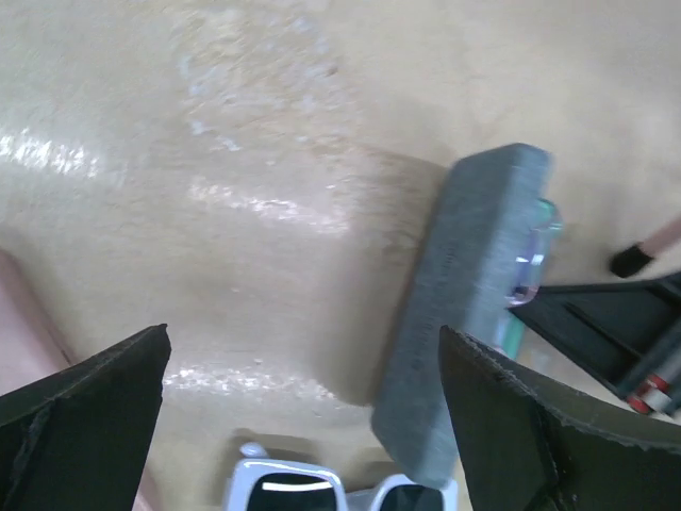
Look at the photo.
Question: What's the depth of the spot at [632, 308] in this frame?
1. 357 millimetres 2. 253 millimetres
Answer: 2.

Question: What's the depth of the spot at [215, 77] in this frame?
1. 574 millimetres 2. 226 millimetres 3. 360 millimetres
Answer: 2.

Question: What's the depth of the spot at [208, 246] in this frame?
1. 1012 millimetres 2. 232 millimetres 3. 485 millimetres 4. 2113 millimetres
Answer: 2.

Question: What's the depth of the spot at [215, 407] in this frame?
1. 506 millimetres 2. 241 millimetres
Answer: 2.

